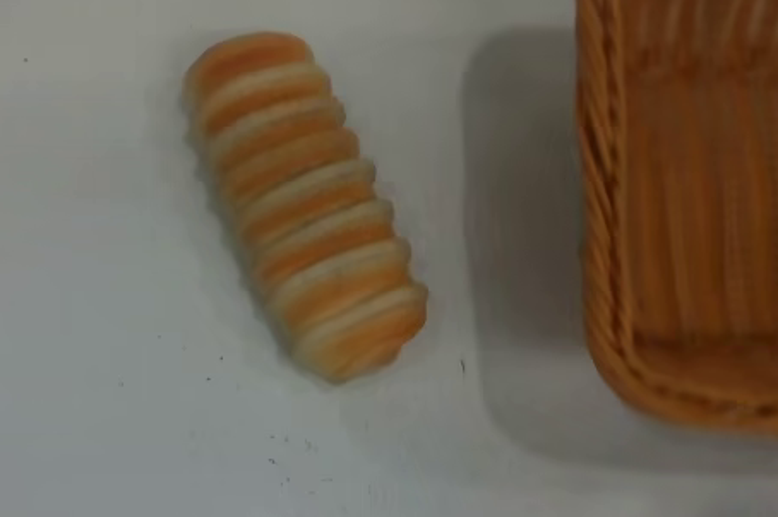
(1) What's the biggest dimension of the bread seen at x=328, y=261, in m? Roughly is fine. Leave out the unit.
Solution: 0.15
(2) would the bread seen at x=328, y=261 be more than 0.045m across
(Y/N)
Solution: Y.
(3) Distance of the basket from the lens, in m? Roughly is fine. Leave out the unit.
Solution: 0.48
